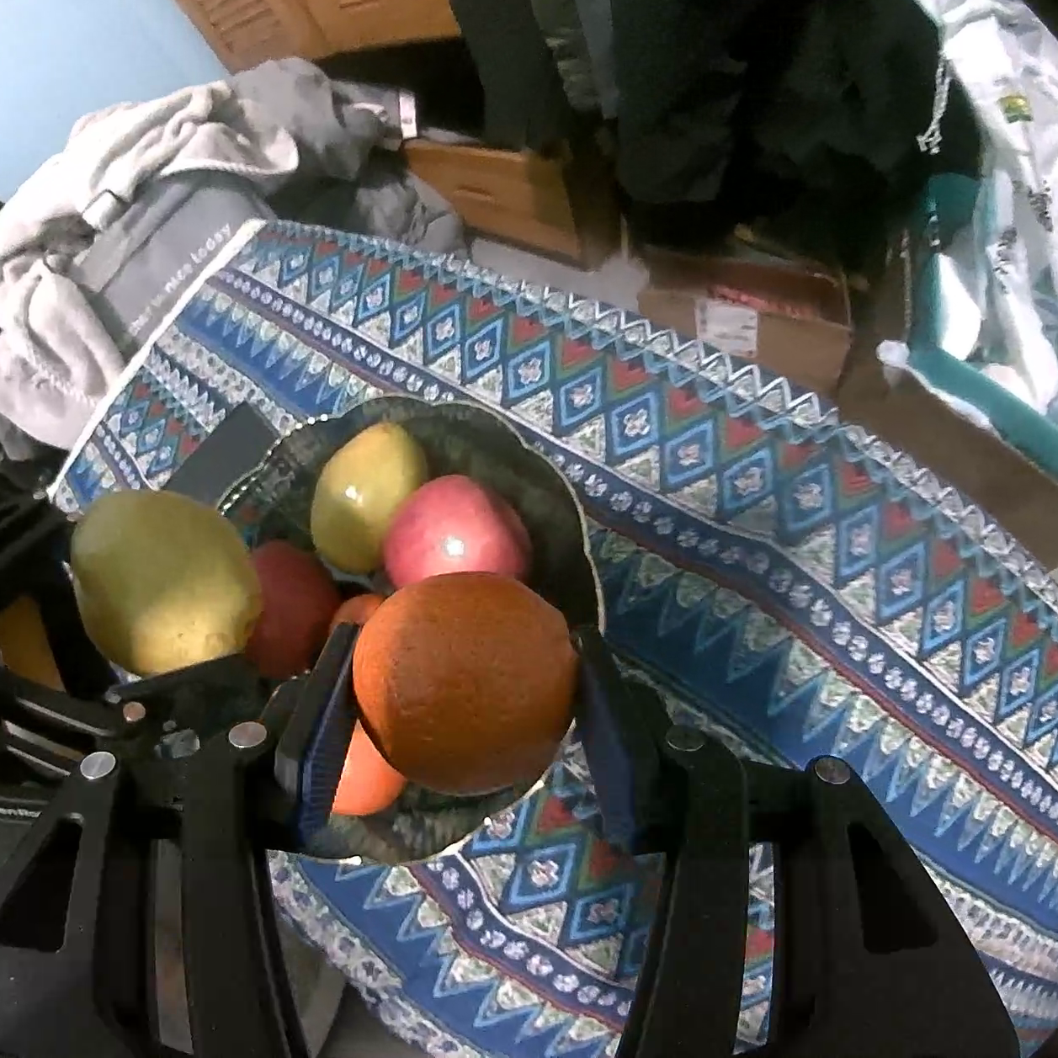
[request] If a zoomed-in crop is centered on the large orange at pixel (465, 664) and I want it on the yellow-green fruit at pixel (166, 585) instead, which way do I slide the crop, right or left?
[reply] Left.
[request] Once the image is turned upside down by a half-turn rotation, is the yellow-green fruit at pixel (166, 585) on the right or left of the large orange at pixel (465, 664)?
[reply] Right.
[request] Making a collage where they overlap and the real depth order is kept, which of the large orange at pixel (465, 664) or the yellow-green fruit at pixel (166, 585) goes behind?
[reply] The yellow-green fruit.
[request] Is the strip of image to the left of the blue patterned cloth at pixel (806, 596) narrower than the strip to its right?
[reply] No.
